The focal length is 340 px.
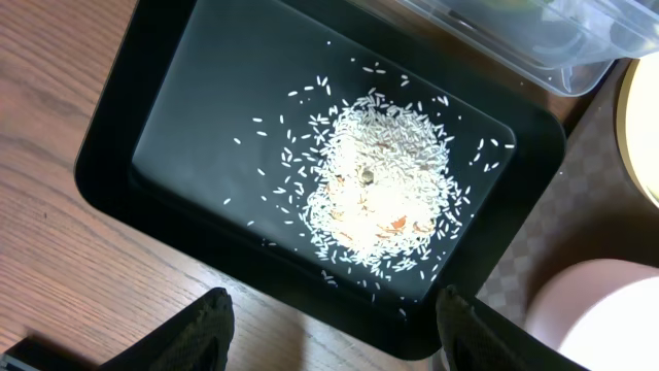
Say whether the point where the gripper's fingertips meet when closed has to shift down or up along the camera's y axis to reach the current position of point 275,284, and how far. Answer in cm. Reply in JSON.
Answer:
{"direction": "down", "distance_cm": 3.5}

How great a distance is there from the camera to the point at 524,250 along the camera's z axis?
253 mm

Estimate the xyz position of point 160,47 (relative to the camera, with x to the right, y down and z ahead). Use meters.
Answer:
(-0.116, -0.093, 0.224)

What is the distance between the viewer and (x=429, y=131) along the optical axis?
0.783 feet

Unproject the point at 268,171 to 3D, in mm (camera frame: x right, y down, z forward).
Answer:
(-47, -11, 248)

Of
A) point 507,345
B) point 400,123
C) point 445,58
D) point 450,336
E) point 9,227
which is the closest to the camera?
point 507,345

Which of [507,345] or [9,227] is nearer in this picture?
[507,345]

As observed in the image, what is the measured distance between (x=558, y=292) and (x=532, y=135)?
11.3cm

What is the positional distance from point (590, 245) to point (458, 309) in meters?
0.237

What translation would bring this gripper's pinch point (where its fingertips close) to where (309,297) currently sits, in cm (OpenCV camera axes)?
(-1.5, 4.6, 14.4)

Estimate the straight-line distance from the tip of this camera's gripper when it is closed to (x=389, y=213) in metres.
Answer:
0.157

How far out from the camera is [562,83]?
0.228 metres

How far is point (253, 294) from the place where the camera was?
0.884 feet

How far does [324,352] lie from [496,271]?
0.501 ft

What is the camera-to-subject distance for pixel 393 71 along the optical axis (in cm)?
23.3

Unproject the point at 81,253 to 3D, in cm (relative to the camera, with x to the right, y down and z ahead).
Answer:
(-20.3, 5.4, 26.8)

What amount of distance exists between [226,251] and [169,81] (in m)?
0.129

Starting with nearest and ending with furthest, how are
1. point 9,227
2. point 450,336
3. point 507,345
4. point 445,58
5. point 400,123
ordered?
point 507,345, point 450,336, point 445,58, point 400,123, point 9,227

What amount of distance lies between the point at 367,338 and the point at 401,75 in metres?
0.183

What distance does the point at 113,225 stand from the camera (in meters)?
0.263

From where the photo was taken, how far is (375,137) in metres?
0.236

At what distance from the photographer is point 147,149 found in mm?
249

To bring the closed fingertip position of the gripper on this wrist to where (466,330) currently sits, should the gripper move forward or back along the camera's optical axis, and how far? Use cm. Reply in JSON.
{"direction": "back", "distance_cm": 2.0}

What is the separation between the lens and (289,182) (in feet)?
0.817

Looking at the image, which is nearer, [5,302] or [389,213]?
[389,213]

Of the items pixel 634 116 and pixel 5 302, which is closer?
pixel 634 116

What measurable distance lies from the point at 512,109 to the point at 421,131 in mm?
59
